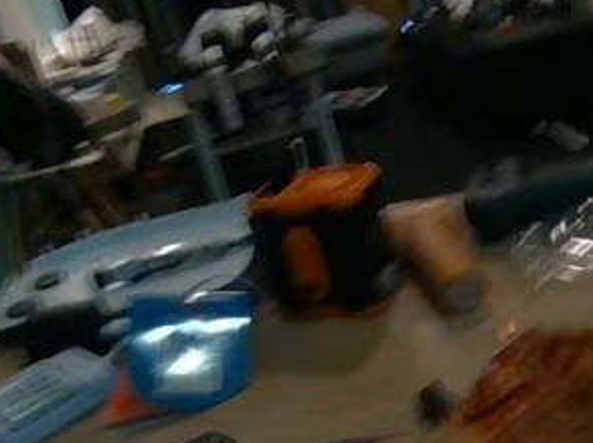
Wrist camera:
I'm trying to tell which is farther from the camera, point (369, 437) or point (136, 383).
Answer: point (136, 383)
How far does the camera sit from point (245, 413)?
Answer: around 0.459 metres
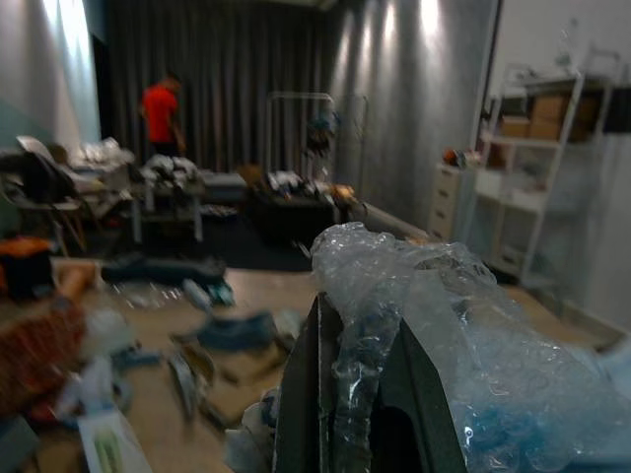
I'm trying to tell which is farther from the camera, point (390, 275) or point (80, 386).
Answer: point (80, 386)
How far does the camera sit from point (20, 455)?
Answer: around 0.309 metres
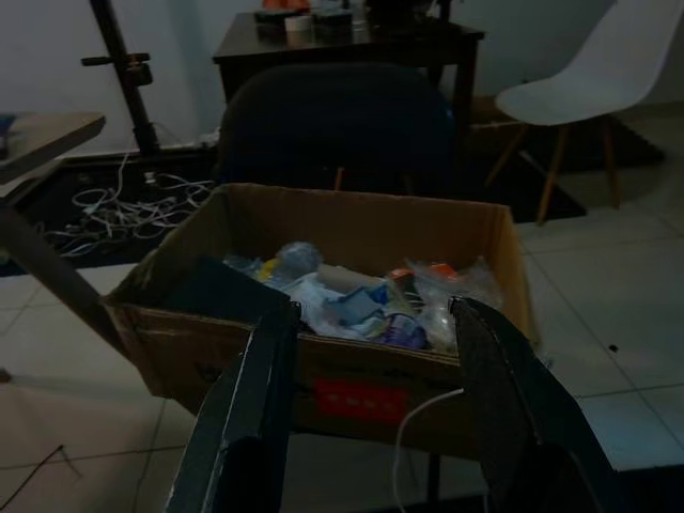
I'm trying to tell which is farther from the camera, point (210, 466) or point (281, 355).
Answer: point (281, 355)
How far does the camera sit from point (596, 445)?
Answer: around 0.070 metres
